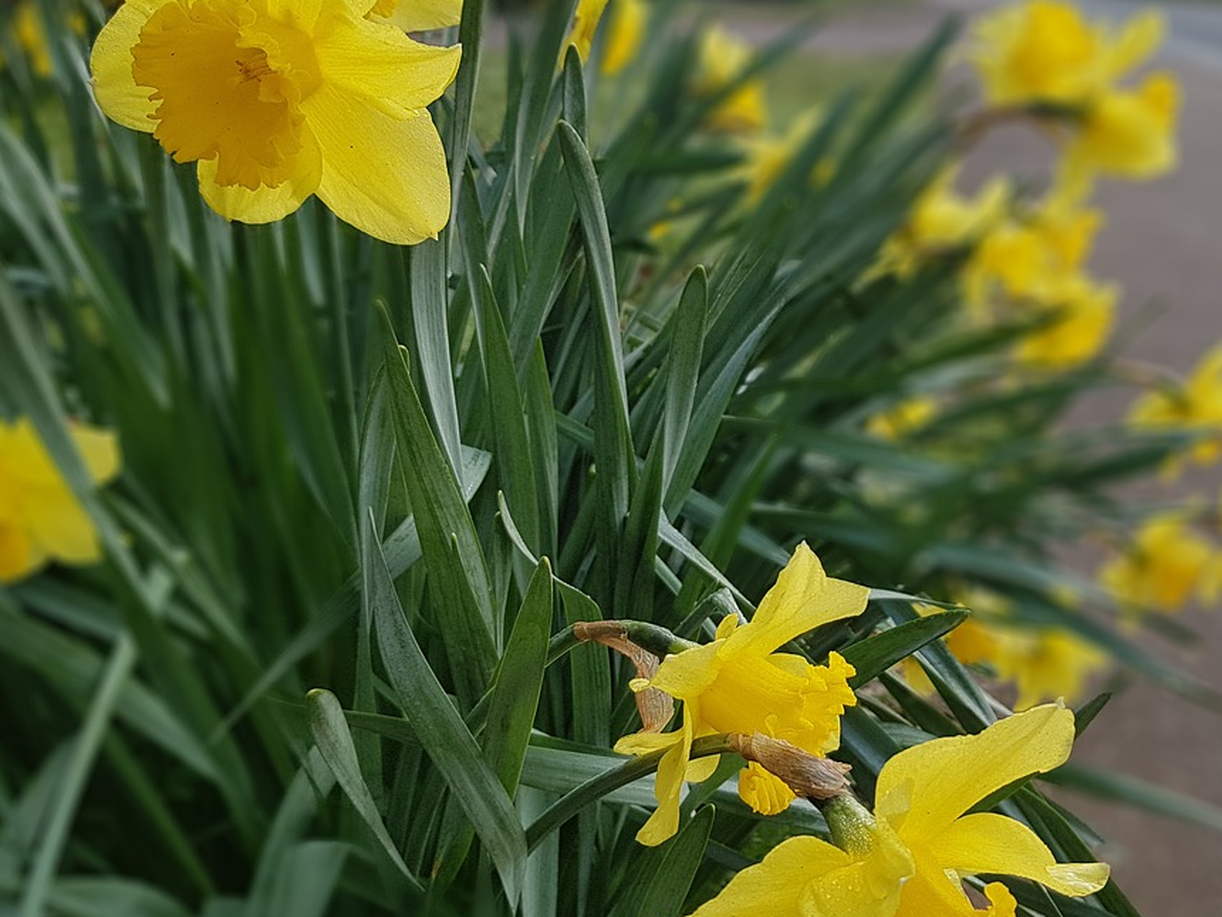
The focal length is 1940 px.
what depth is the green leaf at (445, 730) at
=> Roughly 40.3 cm.
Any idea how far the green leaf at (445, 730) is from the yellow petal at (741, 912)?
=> Close to 7.4 cm.
